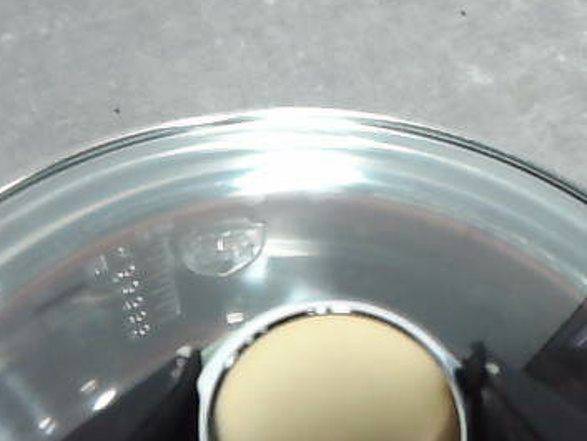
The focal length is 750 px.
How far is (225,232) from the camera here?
0.220 metres

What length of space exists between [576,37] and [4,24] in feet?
1.155

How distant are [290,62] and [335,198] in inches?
9.76

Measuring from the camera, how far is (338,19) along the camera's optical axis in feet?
1.563

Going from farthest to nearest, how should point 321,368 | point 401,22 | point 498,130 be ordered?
1. point 401,22
2. point 498,130
3. point 321,368

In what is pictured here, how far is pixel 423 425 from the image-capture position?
116mm

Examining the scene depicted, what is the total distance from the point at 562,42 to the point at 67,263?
370mm

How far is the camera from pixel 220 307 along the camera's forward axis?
0.224 meters

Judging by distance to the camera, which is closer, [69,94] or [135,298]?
[135,298]

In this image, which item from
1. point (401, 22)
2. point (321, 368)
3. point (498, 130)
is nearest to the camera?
point (321, 368)

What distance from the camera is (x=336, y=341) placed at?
123 mm

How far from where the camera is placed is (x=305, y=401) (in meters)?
0.118

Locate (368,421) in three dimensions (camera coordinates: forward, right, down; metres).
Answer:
(0.116, 0.012, 0.031)

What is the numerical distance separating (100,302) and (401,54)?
30.0 centimetres

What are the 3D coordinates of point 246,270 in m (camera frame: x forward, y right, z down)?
(0.222, -0.014, 0.015)

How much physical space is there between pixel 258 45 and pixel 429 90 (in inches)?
4.21

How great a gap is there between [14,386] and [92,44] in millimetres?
302

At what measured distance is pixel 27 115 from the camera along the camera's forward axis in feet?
1.370

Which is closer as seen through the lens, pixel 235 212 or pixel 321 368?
pixel 321 368

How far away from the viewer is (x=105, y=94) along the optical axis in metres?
0.429

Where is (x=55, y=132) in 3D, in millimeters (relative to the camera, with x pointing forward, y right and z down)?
(410, -126, -47)

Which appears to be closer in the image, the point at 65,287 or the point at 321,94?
the point at 65,287

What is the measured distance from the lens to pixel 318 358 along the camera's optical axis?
12.1cm
